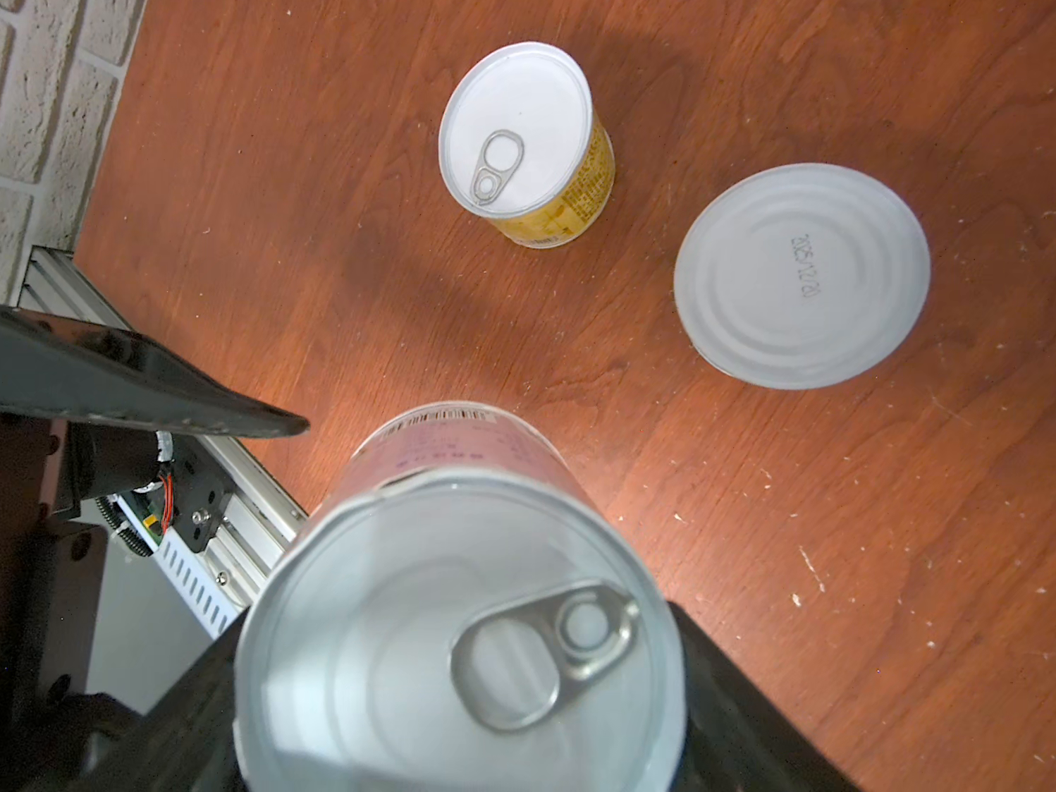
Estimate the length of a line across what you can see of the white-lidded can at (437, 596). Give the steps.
Physical size ≈ 6.4 cm
Edge pixels: (260, 596), (662, 596)
Size in pixels = 662 - 260 = 402 px
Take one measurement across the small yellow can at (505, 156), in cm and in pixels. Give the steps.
Physical size ≈ 7.5 cm
Edge pixels: (445, 180), (598, 120)
Size in pixels = √((598 - 445)² + (180 - 120)²) = 164 px
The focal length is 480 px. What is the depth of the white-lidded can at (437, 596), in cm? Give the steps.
Distance from the camera = focal length · physical size / size in pixels = 480 · 6.4 / 402 = 7.6 cm
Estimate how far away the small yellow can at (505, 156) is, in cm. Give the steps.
Distance from the camera = focal length · physical size / size in pixels = 480 · 7.5 / 164 = 22.0 cm
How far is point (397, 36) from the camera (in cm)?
32.5
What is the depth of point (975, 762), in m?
0.190
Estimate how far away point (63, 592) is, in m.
0.142
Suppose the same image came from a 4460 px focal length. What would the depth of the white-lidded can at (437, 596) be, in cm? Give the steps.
Distance from the camera = focal length · physical size / size in pixels = 4460 · 6.4 / 402 = 71.0 cm
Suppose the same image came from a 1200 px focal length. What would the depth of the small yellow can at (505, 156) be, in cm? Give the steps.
Distance from the camera = focal length · physical size / size in pixels = 1200 · 7.5 / 164 = 54.9 cm
